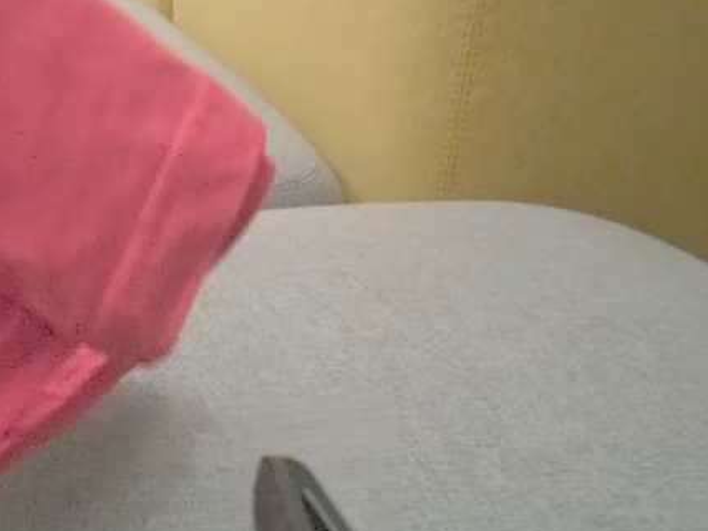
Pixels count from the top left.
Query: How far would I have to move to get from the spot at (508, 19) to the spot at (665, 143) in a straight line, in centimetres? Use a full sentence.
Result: As the crow flies, the spot at (508, 19) to the spot at (665, 143) is 15.3 cm.
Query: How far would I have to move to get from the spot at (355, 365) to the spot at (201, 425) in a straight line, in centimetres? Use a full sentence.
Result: As the crow flies, the spot at (355, 365) to the spot at (201, 425) is 7.0 cm.
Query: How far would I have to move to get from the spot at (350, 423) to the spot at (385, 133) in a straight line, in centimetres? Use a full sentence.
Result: As the crow flies, the spot at (350, 423) to the spot at (385, 133) is 44.3 cm.
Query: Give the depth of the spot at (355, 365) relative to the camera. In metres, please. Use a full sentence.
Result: The camera is separated from the spot at (355, 365) by 0.315 m.
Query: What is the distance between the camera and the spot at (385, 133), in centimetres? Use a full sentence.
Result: In camera coordinates, the spot at (385, 133) has a depth of 69.7 cm.
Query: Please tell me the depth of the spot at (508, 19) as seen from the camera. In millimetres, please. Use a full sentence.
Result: Measured from the camera, the spot at (508, 19) is 619 mm away.
